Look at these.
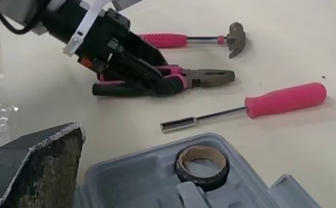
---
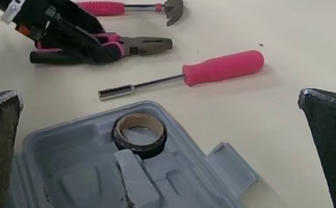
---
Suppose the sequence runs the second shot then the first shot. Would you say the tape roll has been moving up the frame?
No
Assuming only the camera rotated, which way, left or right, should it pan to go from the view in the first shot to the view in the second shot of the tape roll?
Right
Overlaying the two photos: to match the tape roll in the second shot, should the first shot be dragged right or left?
Left
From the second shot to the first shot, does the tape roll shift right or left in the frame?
Right
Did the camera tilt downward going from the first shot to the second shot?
Yes
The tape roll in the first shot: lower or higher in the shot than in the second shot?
Lower
